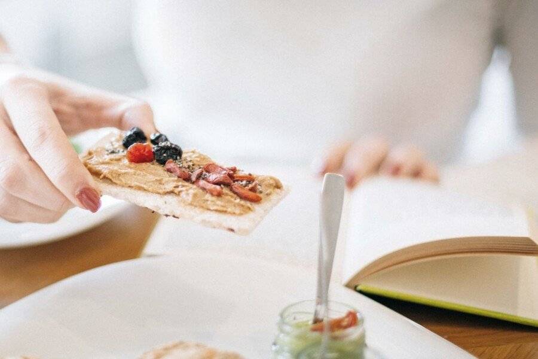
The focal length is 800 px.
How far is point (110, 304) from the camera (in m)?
0.582
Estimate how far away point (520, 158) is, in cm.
95.1
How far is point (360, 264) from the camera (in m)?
0.586
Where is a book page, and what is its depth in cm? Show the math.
Location: (418, 218)
Edges: (349, 224), (523, 211)
Span in the image = √((523 - 349)² + (224 - 211)²) = 174 px
True span ≈ 13.9 cm
Depth = focal length × true span / span in the image = 800 × 13.9 / 174 = 63.9 cm
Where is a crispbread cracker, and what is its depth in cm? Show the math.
Location: (188, 210)
Edges: (97, 183), (262, 219)
Span in the image = √((262 - 97)² + (219 - 183)²) = 169 px
True span ≈ 10.3 cm
Depth = focal length × true span / span in the image = 800 × 10.3 / 169 = 48.8 cm
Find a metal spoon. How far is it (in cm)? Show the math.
Location: (327, 238)
Edges: (318, 322), (335, 173)
Span in the image = √((335 - 318)² + (322 - 173)²) = 150 px
True span ≈ 9.0 cm
Depth = focal length × true span / span in the image = 800 × 9.0 / 150 = 48.0 cm
